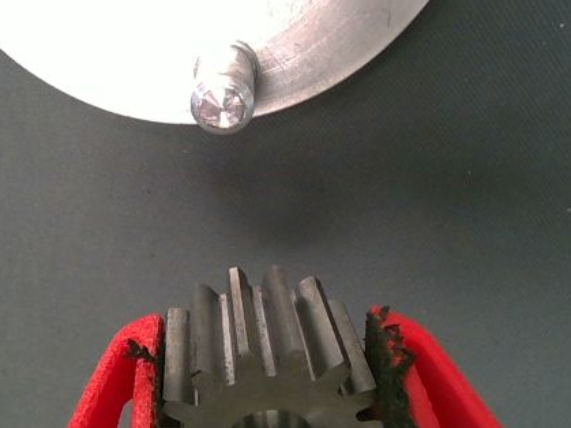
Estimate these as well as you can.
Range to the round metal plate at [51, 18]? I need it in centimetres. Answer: Around 12.3 centimetres.
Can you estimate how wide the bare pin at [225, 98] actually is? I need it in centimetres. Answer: Around 1.4 centimetres.
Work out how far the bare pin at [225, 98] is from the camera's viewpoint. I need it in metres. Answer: Around 0.114 metres.
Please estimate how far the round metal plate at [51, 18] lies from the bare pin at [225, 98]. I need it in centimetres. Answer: Around 4.7 centimetres.
